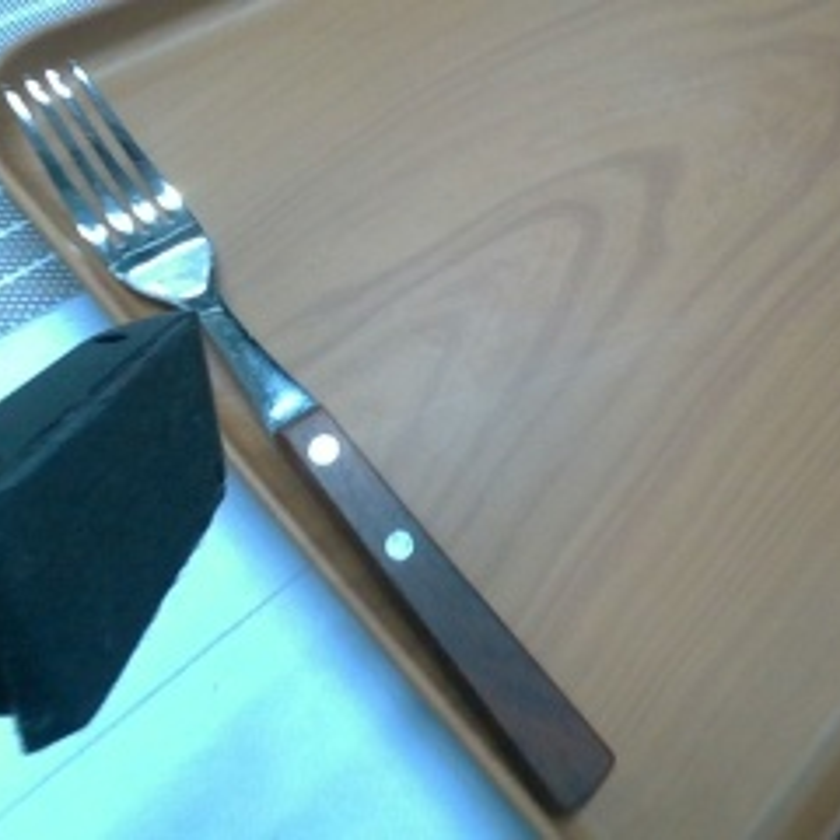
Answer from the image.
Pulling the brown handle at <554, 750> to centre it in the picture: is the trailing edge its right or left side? Right
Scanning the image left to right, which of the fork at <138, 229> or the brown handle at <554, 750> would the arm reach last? The brown handle
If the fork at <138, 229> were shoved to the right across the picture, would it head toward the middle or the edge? The middle
